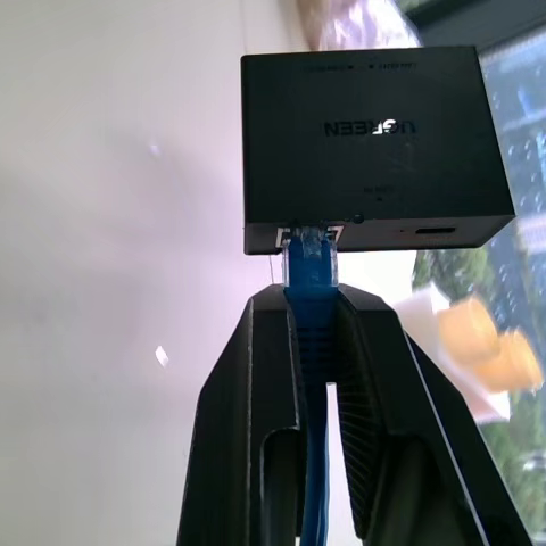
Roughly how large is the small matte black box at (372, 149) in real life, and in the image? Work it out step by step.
Actual span: about 5.5 cm
Opposite edges: (244, 154), (497, 145)
Apparent span = sqrt((497 - 244)^2 + (154 - 145)^2) = 253 px
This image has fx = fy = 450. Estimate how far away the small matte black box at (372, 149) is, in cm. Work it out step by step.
Depth = focal length * actual span / apparent span = 450 * 5.5 / 253 = 9.8 cm
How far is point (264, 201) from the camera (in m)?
0.10
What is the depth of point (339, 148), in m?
0.10
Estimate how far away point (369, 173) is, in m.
0.10
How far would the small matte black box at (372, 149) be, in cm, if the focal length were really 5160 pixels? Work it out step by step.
Depth = focal length * actual span / apparent span = 5160 * 5.5 / 253 = 112.2 cm
